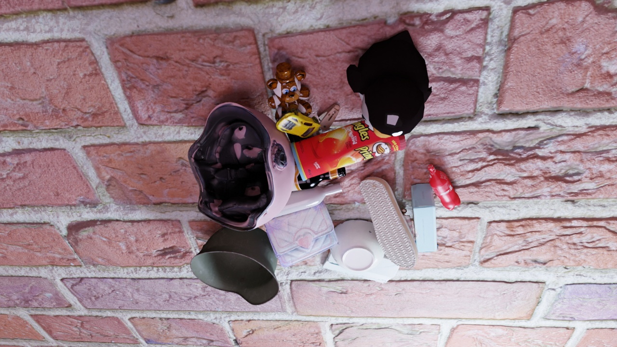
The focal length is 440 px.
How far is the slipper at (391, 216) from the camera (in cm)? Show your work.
Opposite edges: (369, 176), (408, 267)
Actual size parallel to the image plane ~ 23.9 cm
Apparent size = sqrt((408 - 369)**2 + (267 - 176)**2) = 99 px
Depth = focal length * actual size / apparent size = 440 * 23.9 / 99 = 106.2 cm
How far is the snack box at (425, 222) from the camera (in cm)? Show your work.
Opposite edges: (421, 183), (428, 251)
Actual size parallel to the image plane ~ 16.5 cm
Apparent size = sqrt((428 - 421)**2 + (251 - 183)**2) = 68 px
Depth = focal length * actual size / apparent size = 440 * 16.5 / 68 = 106.8 cm
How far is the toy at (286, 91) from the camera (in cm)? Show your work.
Opposite edges: (279, 63), (279, 119)
Actual size parallel to the image plane ~ 10.7 cm
Apparent size = 119 - 63 = 56 px
Depth = focal length * actual size / apparent size = 440 * 10.7 / 56 = 84.1 cm
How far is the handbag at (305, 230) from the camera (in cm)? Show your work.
Opposite edges: (271, 246), (332, 222)
Actual size parallel to the image plane ~ 16.2 cm
Apparent size = sqrt((332 - 271)**2 + (246 - 222)**2) = 66 px
Depth = focal length * actual size / apparent size = 440 * 16.2 / 66 = 108.0 cm
